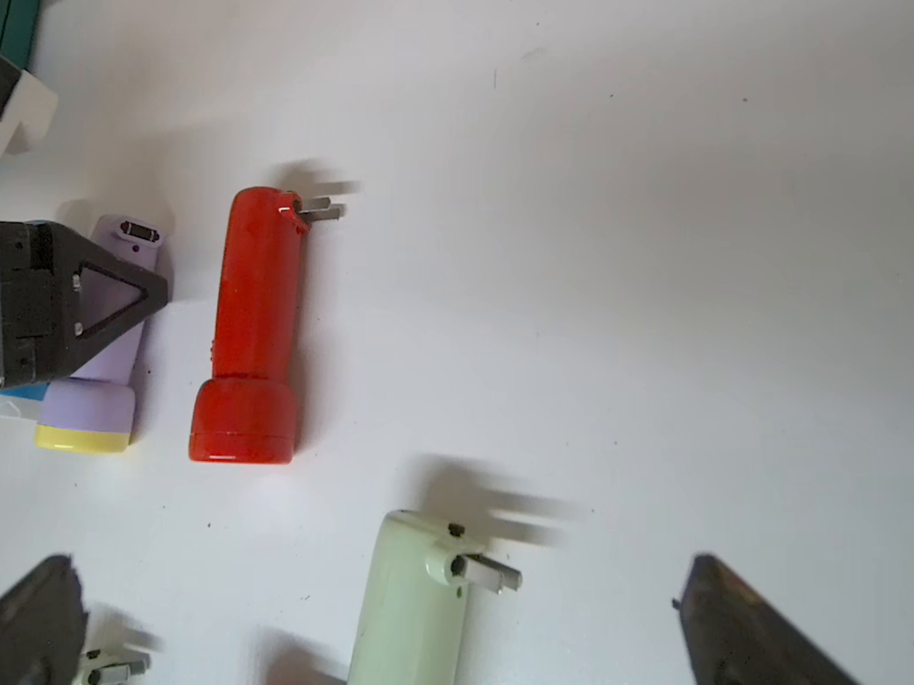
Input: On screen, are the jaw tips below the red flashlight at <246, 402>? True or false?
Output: True.
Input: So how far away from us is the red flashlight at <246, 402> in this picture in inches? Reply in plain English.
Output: The camera is 10.0 inches from the red flashlight at <246, 402>.
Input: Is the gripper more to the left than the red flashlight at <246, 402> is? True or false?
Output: False
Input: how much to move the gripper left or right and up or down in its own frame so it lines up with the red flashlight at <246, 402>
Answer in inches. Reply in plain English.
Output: The alignment correction needed for the red flashlight at <246, 402> in the gripper's frame is 2.3 inches left and 3.0 inches down.
